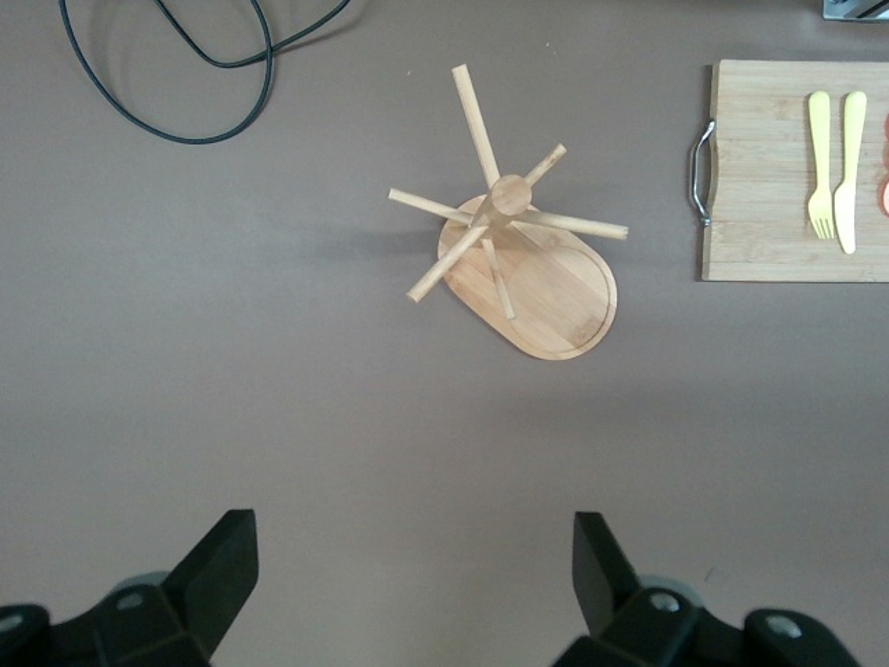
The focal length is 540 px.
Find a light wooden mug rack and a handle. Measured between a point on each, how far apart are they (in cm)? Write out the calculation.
Light wooden mug rack: at (514, 263), depth: about 60.0 cm
Handle: at (820, 100), depth: about 58.1 cm
Gap across the image: about 37.4 cm
Depth gap = 60.0 - 58.1 = 1.9 cm
Straight-line distance = sqrt(gap across the image^2 + depth gap^2) = sqrt(37.4^2 + 1.9^2) = 37.4 cm
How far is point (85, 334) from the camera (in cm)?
60.3
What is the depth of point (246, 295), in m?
0.604
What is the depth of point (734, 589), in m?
0.659
